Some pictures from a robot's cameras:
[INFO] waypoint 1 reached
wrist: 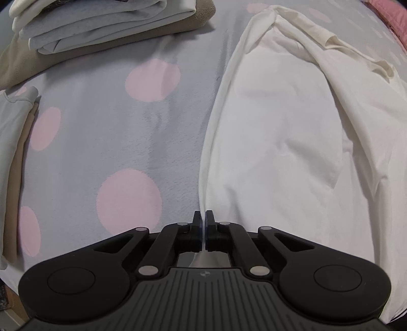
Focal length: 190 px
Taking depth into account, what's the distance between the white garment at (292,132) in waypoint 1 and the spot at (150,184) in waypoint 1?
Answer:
158 mm
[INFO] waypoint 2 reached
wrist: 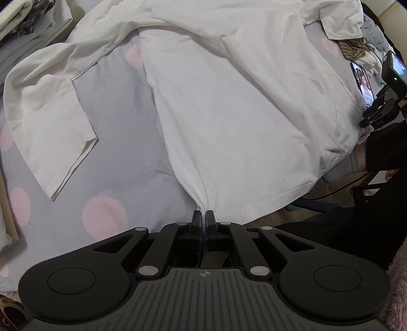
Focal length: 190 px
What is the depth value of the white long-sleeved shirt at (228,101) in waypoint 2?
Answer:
284 mm
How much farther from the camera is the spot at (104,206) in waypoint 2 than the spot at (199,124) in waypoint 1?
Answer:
45 mm
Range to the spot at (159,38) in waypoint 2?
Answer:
281 mm
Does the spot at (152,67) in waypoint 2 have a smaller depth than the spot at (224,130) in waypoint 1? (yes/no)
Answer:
no
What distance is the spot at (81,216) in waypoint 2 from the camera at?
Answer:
240 mm
